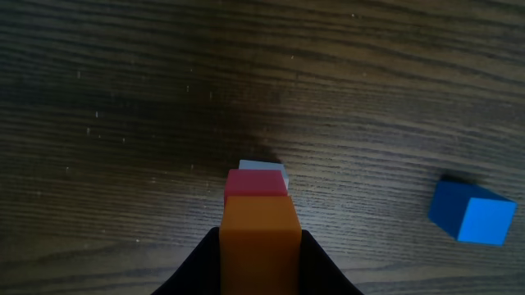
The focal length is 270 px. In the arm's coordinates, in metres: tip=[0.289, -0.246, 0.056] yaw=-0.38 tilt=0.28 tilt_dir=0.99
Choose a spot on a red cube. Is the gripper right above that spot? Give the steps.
Red cube: at (256, 183)
Where the gripper would land: (257, 245)
Gap right in the image ~ -0.001 m
Gap up in the image ~ 0.018 m
Image right, in the arm's axes = (cos(yaw), sin(yaw)) = (cos(-0.38), sin(-0.38)) = (0.929, -0.371)
Image up, in the arm's axes = (-sin(yaw), cos(yaw)) = (0.371, 0.929)
Move = gap right * image right + gap up * image up = -0.001 * (0.929, -0.371) + 0.018 * (0.371, 0.929) = (0.006, 0.017) m
Target = tip + move = (0.289, -0.246) + (0.006, 0.017) = (0.295, -0.229) m
Length of the move = sqrt(0.006**2 + 0.017**2) = 0.018 m
Lined up (within 0.02 m)? 0.018 < 0.02, so yes
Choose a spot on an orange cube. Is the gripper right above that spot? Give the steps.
Orange cube: at (262, 245)
Where the gripper would land: (257, 245)
Gap right in the image ~ 0.001 m
Gap up in the image ~ 0.009 m
Image right, in the arm's axes = (cos(yaw), sin(yaw)) = (cos(-0.38), sin(-0.38)) = (0.929, -0.371)
Image up, in the arm's axes = (-sin(yaw), cos(yaw)) = (0.371, 0.929)
Move = gap right * image right + gap up * image up = 0.001 * (0.929, -0.371) + 0.009 * (0.371, 0.929) = (0.004, 0.008) m
Target = tip + move = (0.289, -0.246) + (0.004, 0.008) = (0.293, -0.238) m
Length of the move = sqrt(0.004**2 + 0.008**2) = 0.009 m
Lined up (within 0.02 m)? 0.009 < 0.02, so yes
